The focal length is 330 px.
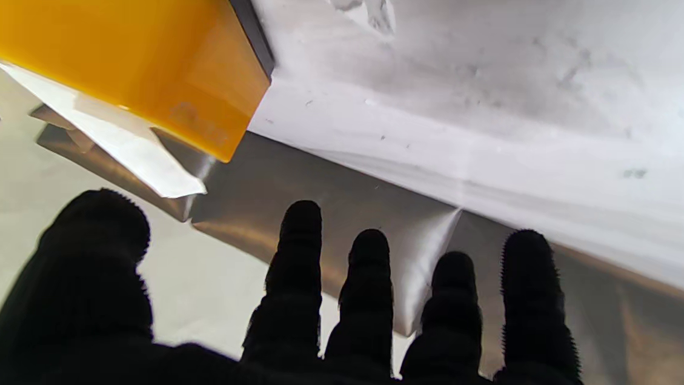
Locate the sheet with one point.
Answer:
(123, 148)

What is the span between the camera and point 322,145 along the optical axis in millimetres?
428

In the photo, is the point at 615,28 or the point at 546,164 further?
the point at 546,164

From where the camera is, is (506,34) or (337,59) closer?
(506,34)

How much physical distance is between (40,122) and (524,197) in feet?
2.837

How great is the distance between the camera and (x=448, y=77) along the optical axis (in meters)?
0.160

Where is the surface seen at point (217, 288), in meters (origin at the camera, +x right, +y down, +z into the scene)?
(-0.187, 0.144, 0.502)

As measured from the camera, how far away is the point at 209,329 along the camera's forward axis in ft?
1.605

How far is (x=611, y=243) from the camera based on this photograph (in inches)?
12.75

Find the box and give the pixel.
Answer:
[116, 51]

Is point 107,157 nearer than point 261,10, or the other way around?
point 261,10

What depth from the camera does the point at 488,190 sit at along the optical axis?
31.9 centimetres

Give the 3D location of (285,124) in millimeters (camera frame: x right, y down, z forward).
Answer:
(-68, -82, 398)

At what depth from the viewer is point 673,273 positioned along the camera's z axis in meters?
0.340

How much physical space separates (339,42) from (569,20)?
10.3 cm

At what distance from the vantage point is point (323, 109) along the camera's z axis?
0.287m

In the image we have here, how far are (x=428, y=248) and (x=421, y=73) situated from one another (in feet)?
1.097

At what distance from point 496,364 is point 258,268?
1.135 ft

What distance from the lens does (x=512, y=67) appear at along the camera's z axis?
5.24 inches
